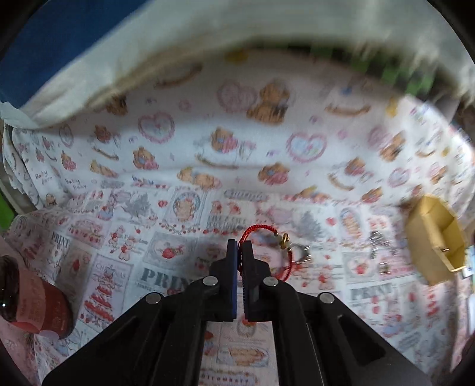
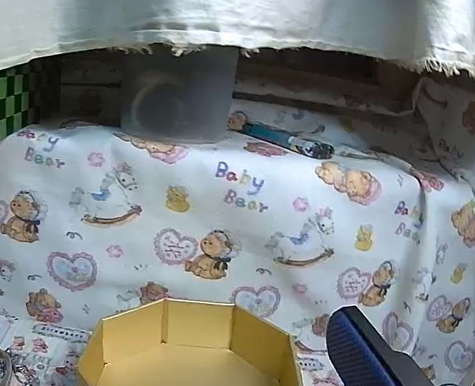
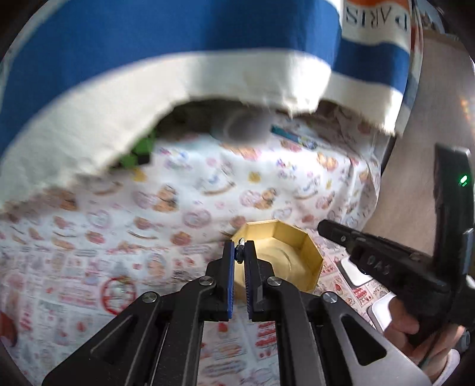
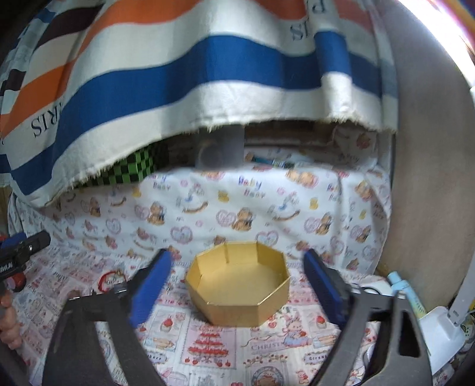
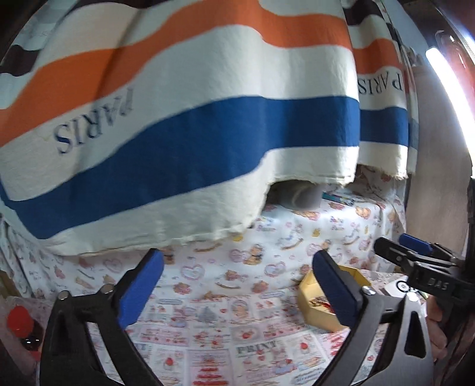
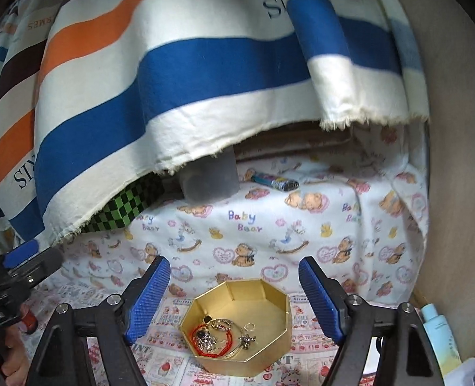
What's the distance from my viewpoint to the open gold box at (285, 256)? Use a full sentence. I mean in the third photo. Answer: From the lens, the open gold box at (285, 256) is about 253 millimeters away.
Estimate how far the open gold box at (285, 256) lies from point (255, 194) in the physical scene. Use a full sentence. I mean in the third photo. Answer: The distance from point (255, 194) to the open gold box at (285, 256) is 103 millimeters.
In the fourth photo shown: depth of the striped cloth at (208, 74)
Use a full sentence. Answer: From where the picture was taken, the striped cloth at (208, 74) is about 152 millimeters away.
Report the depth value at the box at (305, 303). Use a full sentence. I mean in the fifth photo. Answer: The camera sees the box at (305, 303) at a depth of 219 millimeters.
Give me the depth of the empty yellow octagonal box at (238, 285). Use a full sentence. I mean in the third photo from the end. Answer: The empty yellow octagonal box at (238, 285) lies at roughly 222 millimeters from the camera.
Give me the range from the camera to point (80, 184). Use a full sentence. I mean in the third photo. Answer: Point (80, 184) appears at a camera distance of 145 millimeters.
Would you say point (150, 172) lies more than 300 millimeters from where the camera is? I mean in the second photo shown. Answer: No
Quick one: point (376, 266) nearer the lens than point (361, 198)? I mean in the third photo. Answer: Yes
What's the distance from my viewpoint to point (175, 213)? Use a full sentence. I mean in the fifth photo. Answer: Along the camera's viewing axis, point (175, 213) is 145 millimeters out.
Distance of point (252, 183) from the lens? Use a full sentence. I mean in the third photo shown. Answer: Looking through the camera, point (252, 183) is about 220 millimeters away.
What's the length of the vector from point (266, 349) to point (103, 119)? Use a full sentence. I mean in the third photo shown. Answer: The straight-line distance between point (266, 349) and point (103, 119) is 240 millimeters.
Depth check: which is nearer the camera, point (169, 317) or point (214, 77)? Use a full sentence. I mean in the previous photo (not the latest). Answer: Depth-wise, of point (169, 317) and point (214, 77), the nearer is point (214, 77).
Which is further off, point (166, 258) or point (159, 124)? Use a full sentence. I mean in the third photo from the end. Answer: Measured from the camera, the farther of point (166, 258) and point (159, 124) is point (159, 124).
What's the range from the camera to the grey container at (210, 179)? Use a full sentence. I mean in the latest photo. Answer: The distance between the camera and the grey container at (210, 179) comes out to 237 millimeters.
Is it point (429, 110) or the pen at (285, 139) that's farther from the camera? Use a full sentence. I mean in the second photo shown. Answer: Ranking point (429, 110) and the pen at (285, 139) by depth, the farther comes out as point (429, 110).
